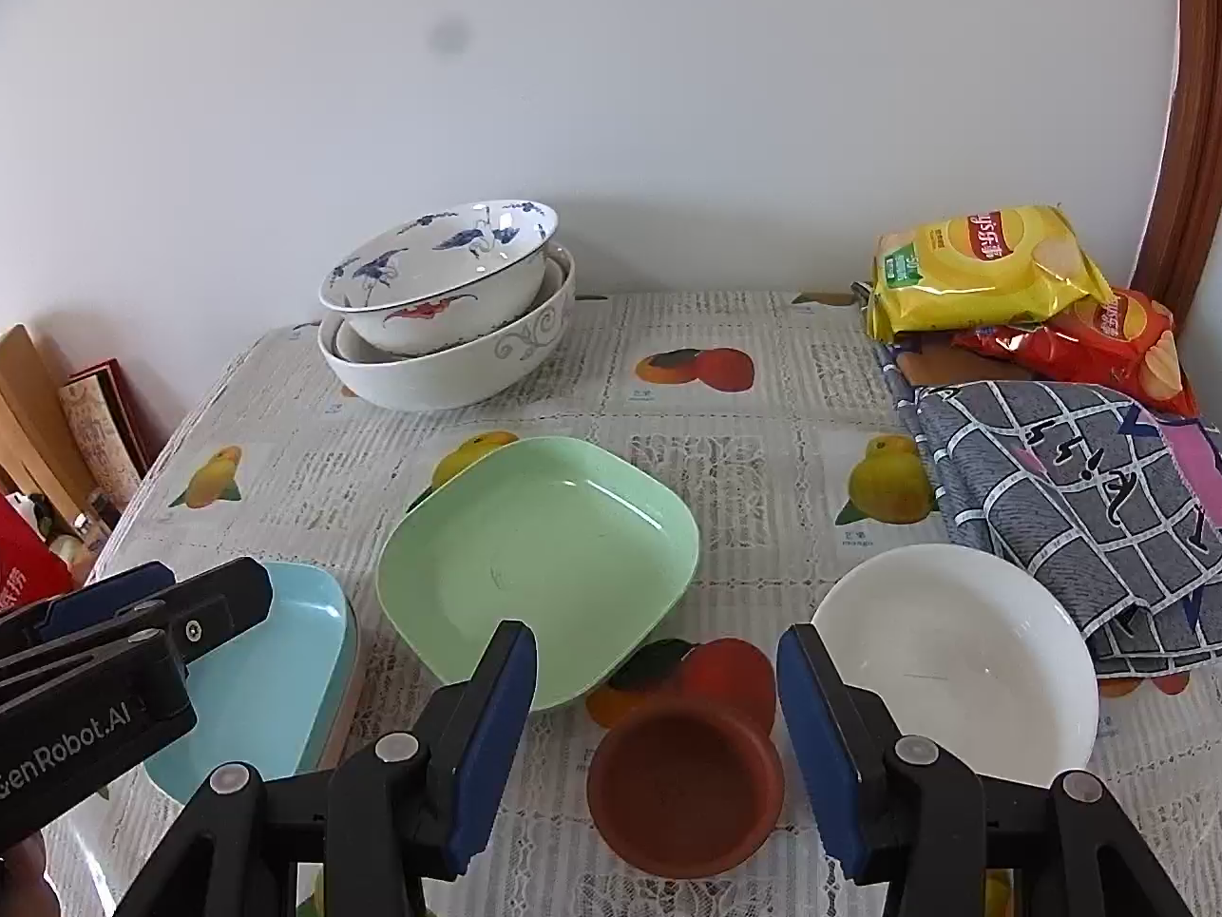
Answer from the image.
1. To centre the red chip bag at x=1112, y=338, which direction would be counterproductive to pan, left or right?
Left
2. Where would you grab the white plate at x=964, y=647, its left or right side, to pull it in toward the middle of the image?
Left
